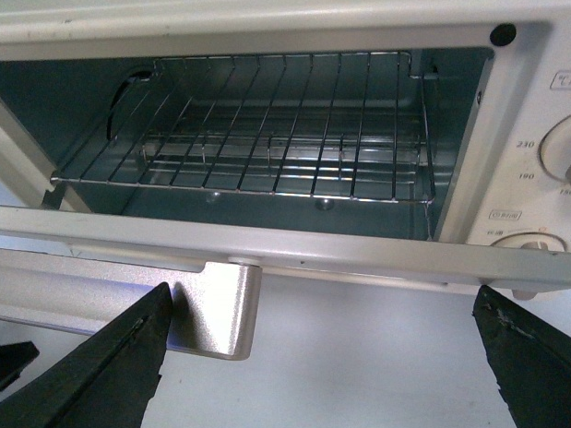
Input: farther from camera: point [65, 203] or point [124, 229]?
Output: Point [65, 203].
Input: As seen in the photo, which lies farther from the camera: point [118, 13] or point [5, 368]?
Output: Point [5, 368].
Input: farther from camera: point [291, 313] or point [59, 219]?
Output: Point [291, 313].
Input: Please report the distance between the lens and point [64, 157]. Spell it out.
Output: Twenty-six centimetres.
